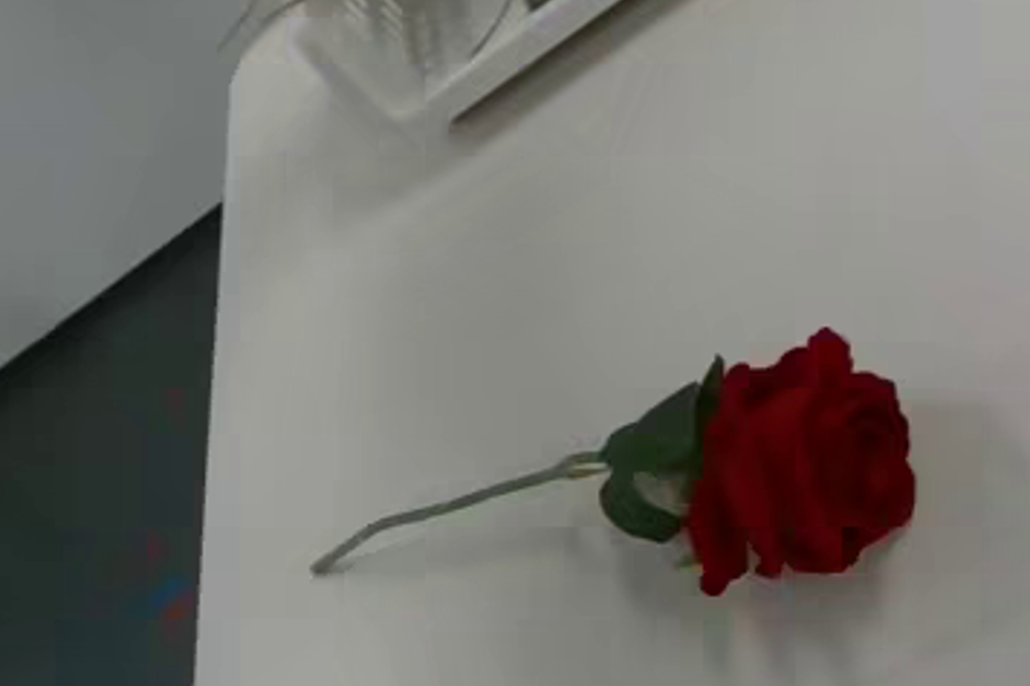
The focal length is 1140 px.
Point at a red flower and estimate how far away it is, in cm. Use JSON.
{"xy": [808, 461], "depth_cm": 35.6}
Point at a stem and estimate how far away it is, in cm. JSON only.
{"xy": [580, 461], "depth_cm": 48.0}
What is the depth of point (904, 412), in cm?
41.7
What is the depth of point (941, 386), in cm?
41.3
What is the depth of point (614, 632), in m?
0.434
